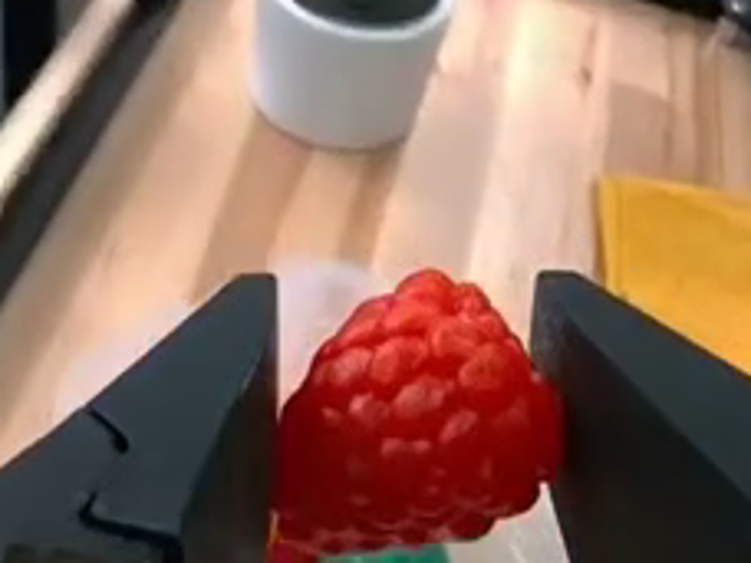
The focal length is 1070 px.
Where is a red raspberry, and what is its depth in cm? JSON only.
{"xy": [413, 406], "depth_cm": 9.2}
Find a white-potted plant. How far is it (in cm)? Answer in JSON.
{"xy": [354, 37], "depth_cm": 49.7}
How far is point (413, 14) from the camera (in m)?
0.526
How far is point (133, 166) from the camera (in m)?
0.518
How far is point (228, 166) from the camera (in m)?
0.528
